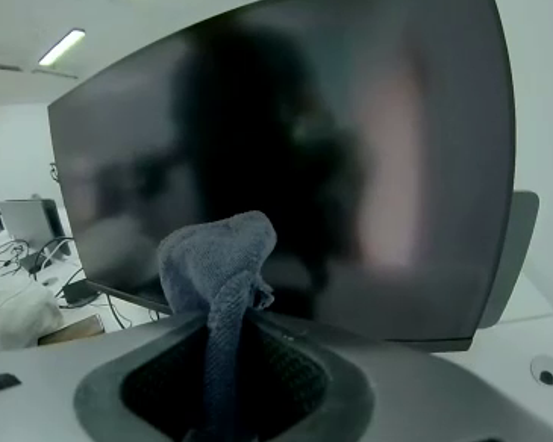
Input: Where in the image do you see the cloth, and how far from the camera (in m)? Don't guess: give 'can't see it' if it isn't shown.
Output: [215, 262], 0.11 meters
